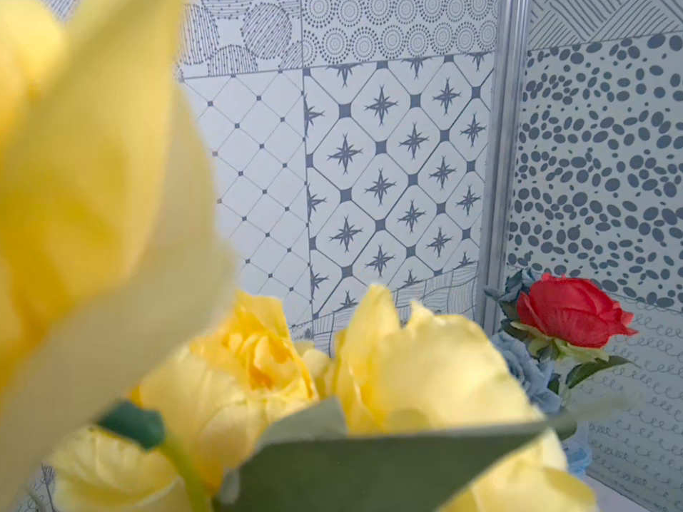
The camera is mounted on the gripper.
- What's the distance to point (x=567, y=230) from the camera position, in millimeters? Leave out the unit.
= 877
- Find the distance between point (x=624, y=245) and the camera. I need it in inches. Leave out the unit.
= 32
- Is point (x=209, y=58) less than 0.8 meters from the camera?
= yes
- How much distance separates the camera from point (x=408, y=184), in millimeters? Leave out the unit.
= 813
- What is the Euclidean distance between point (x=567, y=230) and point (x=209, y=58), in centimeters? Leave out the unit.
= 62
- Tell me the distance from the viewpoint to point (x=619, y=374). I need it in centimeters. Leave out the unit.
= 87
